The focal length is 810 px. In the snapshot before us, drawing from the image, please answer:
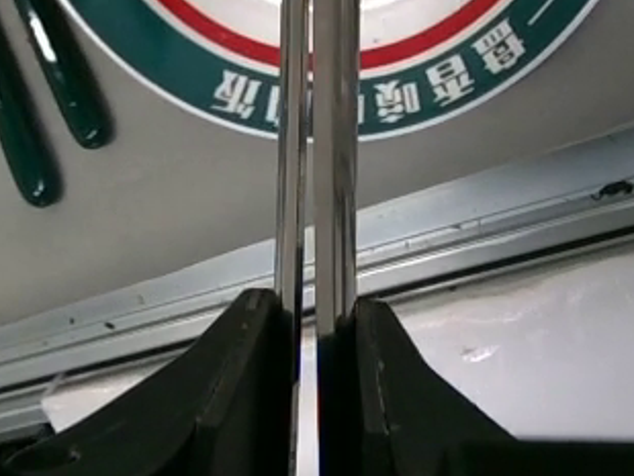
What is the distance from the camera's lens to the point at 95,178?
0.304m

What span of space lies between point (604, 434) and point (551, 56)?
152 millimetres

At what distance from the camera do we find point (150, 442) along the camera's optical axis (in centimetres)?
8.1

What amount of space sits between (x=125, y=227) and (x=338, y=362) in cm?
20.4

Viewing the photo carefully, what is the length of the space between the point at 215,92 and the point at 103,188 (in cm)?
6.8

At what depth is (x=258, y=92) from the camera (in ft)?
0.871

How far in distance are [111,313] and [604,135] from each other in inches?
8.06

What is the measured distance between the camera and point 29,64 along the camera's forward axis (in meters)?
0.293

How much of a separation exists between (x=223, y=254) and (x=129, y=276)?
0.041 m

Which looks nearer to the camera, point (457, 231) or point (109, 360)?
point (457, 231)

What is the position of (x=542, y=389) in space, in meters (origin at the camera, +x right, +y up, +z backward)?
(0.087, -0.058, -0.308)

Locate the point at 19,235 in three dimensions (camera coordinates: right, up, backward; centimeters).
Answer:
(-11.7, 0.1, -31.9)

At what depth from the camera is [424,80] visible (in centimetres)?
25.5

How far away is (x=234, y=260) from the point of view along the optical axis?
31.6cm

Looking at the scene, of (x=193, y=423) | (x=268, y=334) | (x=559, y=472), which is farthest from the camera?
(x=268, y=334)

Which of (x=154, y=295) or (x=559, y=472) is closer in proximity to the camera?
(x=559, y=472)

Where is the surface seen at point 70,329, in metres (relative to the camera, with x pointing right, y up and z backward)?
(-0.104, -0.039, -0.342)

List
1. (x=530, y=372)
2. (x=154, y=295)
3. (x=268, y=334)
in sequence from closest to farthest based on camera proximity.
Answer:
(x=268, y=334) < (x=530, y=372) < (x=154, y=295)

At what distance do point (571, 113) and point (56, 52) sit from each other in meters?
0.178

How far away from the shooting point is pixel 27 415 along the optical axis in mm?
359

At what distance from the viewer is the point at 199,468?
0.074m

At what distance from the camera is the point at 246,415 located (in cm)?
10.1

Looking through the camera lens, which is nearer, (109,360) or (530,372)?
(530,372)
